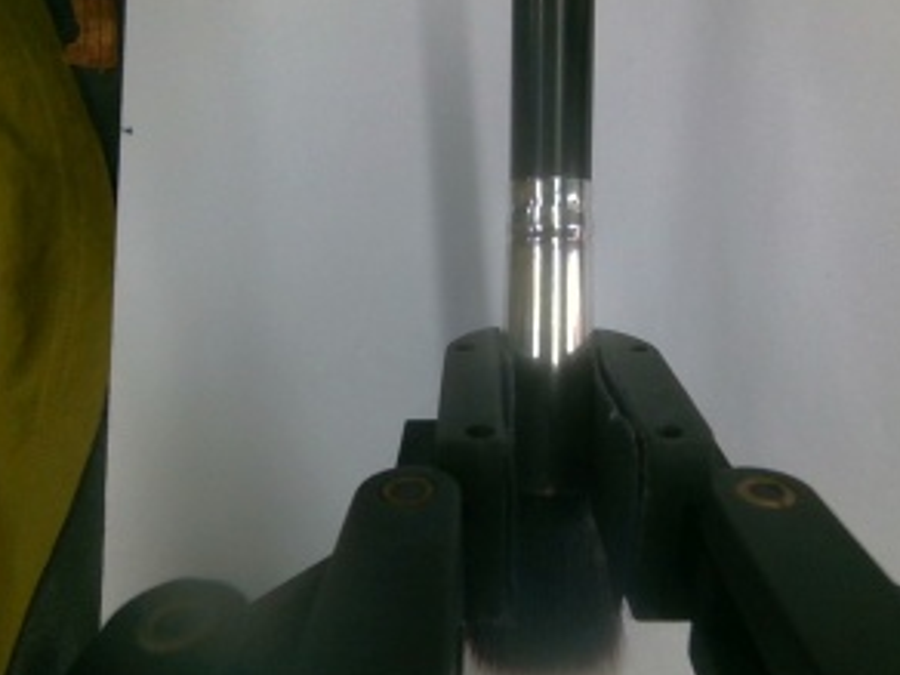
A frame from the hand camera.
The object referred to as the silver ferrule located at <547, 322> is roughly 2 centimeters long.
